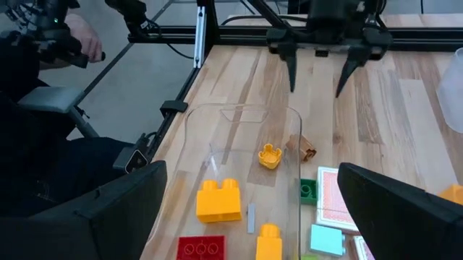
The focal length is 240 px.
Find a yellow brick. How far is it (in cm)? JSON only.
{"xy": [218, 201], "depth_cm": 33.9}
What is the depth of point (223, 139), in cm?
45.8
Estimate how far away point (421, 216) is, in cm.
6.5
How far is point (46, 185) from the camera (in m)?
0.64
